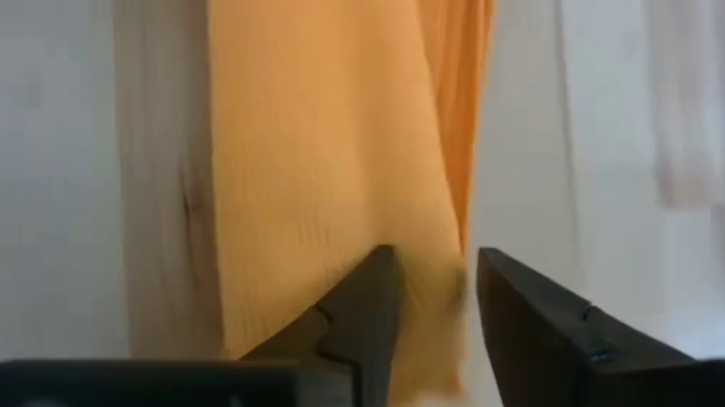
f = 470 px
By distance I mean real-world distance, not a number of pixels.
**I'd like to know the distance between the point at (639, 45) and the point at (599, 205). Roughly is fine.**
Around 6 cm.

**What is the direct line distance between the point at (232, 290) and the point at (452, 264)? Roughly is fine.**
Around 5 cm.

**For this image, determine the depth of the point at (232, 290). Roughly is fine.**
Around 10 cm.

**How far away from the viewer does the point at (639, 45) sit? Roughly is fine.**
Around 15 cm.

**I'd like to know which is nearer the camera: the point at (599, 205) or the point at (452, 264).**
The point at (452, 264).

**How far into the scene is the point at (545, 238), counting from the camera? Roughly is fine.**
Around 14 cm.

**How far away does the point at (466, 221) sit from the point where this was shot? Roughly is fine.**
Around 13 cm.

